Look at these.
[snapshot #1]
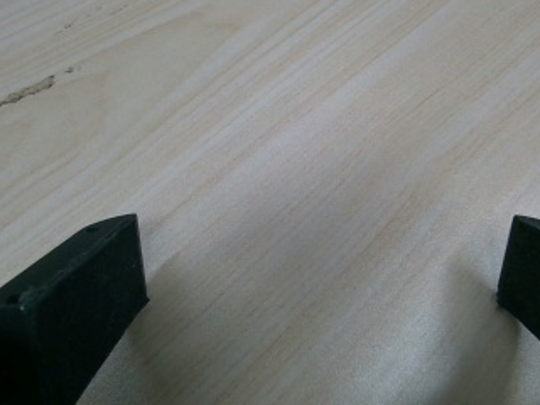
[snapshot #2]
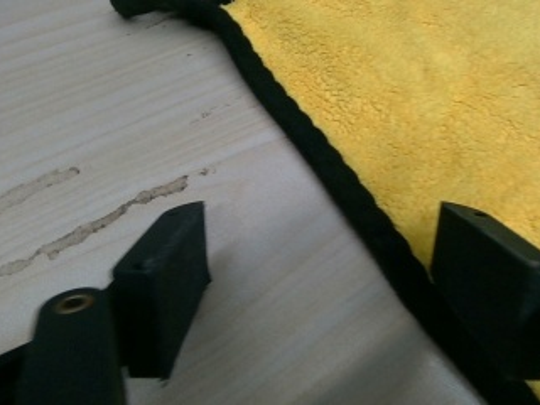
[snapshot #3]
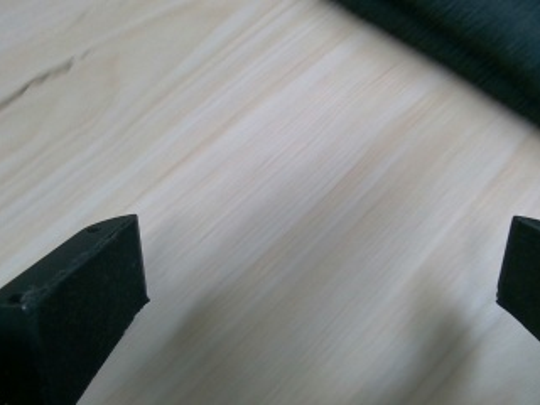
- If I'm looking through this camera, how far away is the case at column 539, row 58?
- 134mm, roughly.
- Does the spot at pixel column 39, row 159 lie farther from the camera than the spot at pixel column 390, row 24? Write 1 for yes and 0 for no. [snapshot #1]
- 0
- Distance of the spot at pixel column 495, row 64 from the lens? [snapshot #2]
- 142mm or so.
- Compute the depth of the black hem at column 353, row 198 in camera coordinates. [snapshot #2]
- 117mm or so.
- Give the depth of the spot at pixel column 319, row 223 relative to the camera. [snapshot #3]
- Looks like 123mm.
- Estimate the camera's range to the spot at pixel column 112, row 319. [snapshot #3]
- Looks like 77mm.
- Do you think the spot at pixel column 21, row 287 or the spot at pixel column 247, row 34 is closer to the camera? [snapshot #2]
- That's the spot at pixel column 21, row 287.
